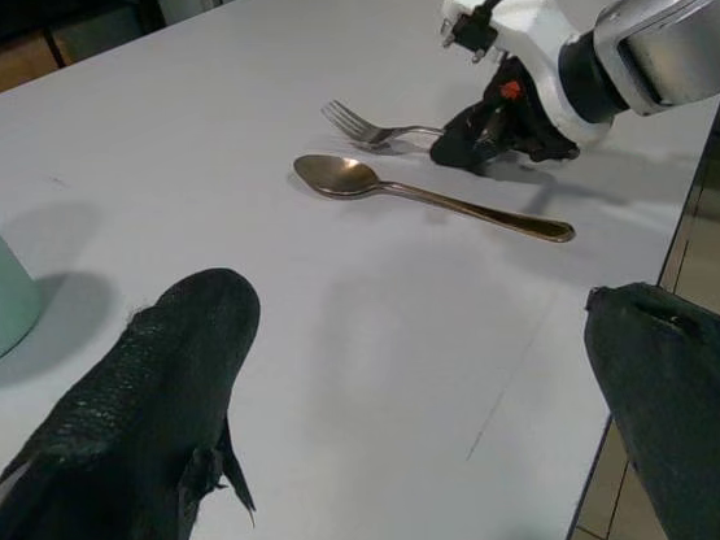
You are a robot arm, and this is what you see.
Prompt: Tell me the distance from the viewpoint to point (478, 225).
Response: Maybe 30.9 centimeters.

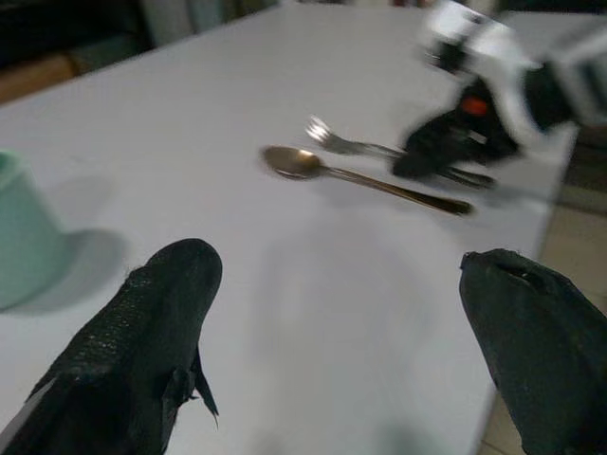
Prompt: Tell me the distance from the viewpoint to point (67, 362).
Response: Maybe 5.7 centimeters.

